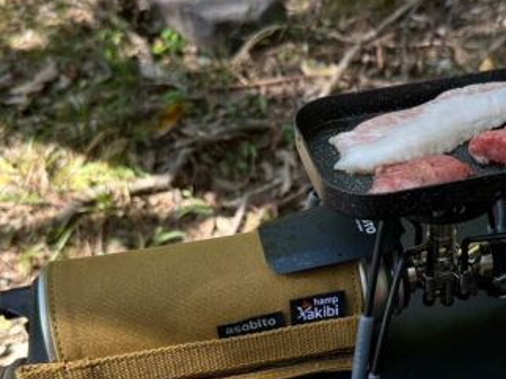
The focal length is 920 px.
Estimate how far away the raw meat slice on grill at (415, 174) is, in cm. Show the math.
Edges: (370, 187), (472, 169)
Real span ~ 4.2 cm
Span in pixels = sqrt((472 - 370)**2 + (187 - 169)**2) = 104 px
Depth = focal length * real span / span in pixels = 920 * 4.2 / 104 = 37.2 cm
